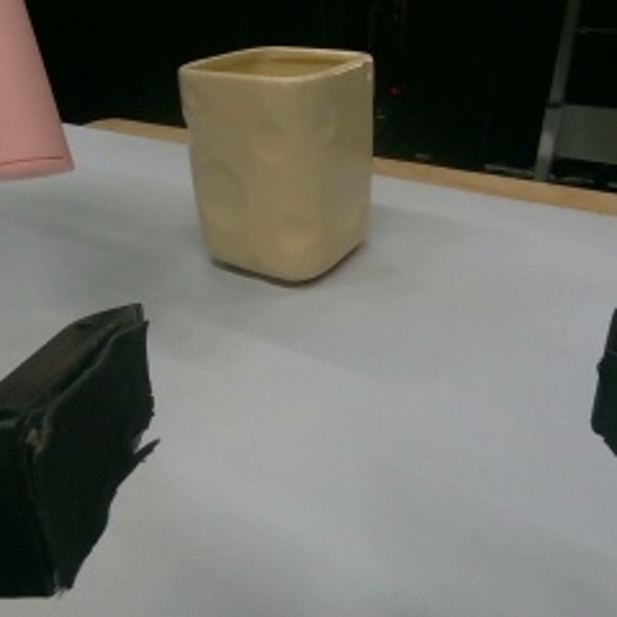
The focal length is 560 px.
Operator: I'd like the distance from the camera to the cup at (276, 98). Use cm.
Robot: Maybe 25cm.
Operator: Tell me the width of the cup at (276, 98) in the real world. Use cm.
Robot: 10cm or so.
